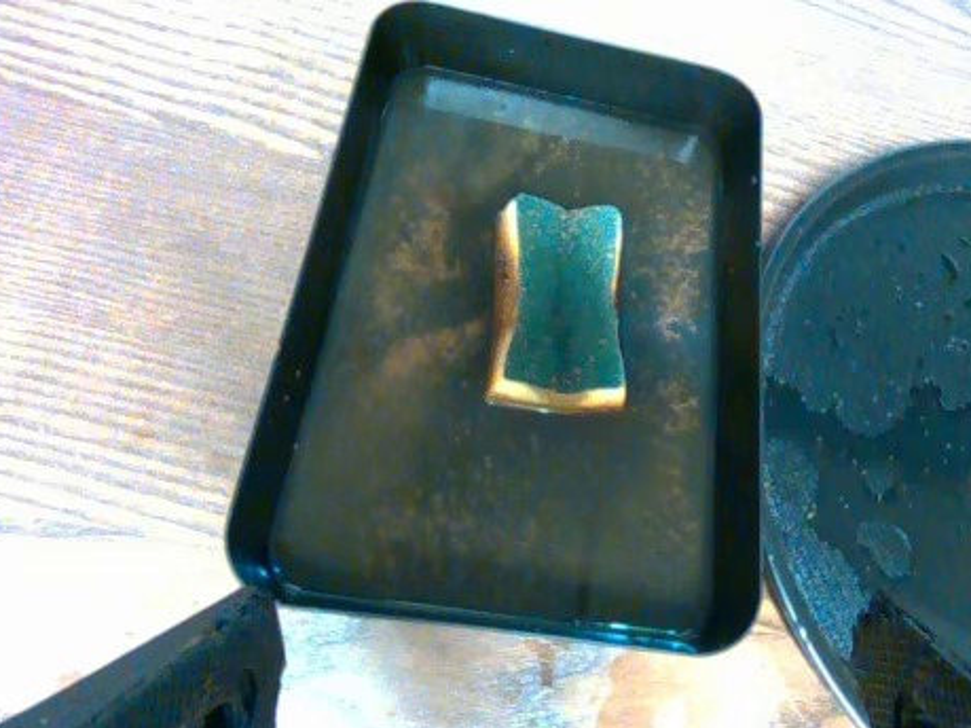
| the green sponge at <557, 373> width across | 5 cm |
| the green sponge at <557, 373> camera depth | 27 cm |
